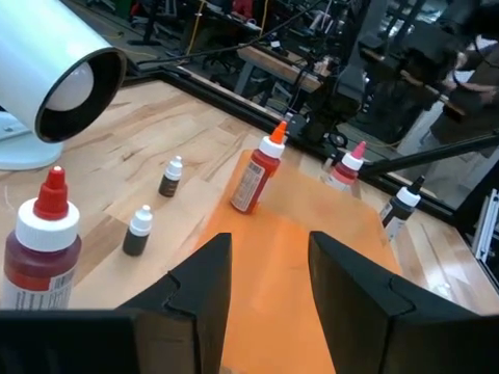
Going to the red bottle at x=43, y=250 and then back again, does the gripper move rightward first, in the camera's view?
Answer: No.
If you trim the photo inward from its right edge, which gets cut off first, the red bottle at x=43, y=250 or the orange-tipped bottle at x=264, y=161?
Answer: The orange-tipped bottle.
To drag a selection box from the center of the red bottle at x=43, y=250 to the center of the orange-tipped bottle at x=264, y=161 in top-origin pixel coordinates, would the y displacement be negative or positive?
Answer: Negative.
